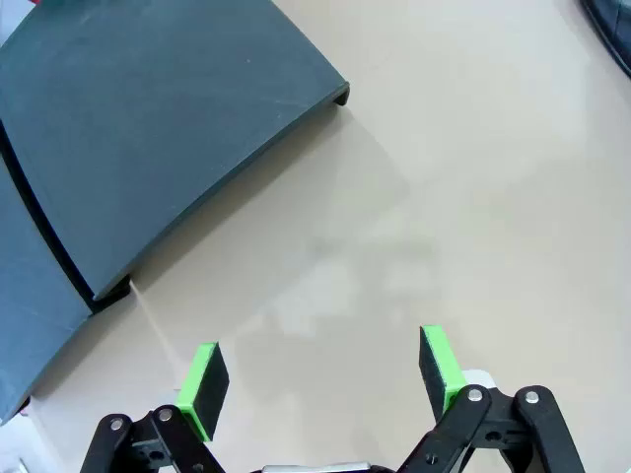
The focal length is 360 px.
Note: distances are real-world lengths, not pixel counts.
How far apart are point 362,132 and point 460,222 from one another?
95 mm

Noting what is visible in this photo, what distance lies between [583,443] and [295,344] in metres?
0.254

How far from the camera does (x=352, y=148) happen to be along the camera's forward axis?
9.89 inches

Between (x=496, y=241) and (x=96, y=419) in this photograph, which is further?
(x=96, y=419)

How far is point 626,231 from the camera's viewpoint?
0.686ft

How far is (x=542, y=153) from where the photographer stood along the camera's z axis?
0.227m

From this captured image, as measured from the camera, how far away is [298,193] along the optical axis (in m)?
0.255

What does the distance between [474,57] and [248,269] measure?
0.244m

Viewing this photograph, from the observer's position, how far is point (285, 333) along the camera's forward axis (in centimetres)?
24.7

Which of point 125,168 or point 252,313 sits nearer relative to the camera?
point 125,168

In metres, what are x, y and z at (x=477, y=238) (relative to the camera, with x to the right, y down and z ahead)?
(0.111, -0.003, 0.231)

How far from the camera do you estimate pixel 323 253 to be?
0.248 m

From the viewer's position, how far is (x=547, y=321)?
21.6cm

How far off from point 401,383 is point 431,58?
24.6 centimetres

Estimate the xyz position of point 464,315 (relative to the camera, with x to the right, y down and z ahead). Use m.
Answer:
(0.101, 0.050, 0.228)

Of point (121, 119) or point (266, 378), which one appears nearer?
point (121, 119)

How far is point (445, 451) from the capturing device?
7.1 cm

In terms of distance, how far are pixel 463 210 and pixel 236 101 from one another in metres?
0.166

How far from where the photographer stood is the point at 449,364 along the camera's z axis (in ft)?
0.355

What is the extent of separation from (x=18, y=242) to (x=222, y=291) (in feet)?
0.560

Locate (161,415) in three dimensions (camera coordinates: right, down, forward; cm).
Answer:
(-4.7, 5.2, 9.1)
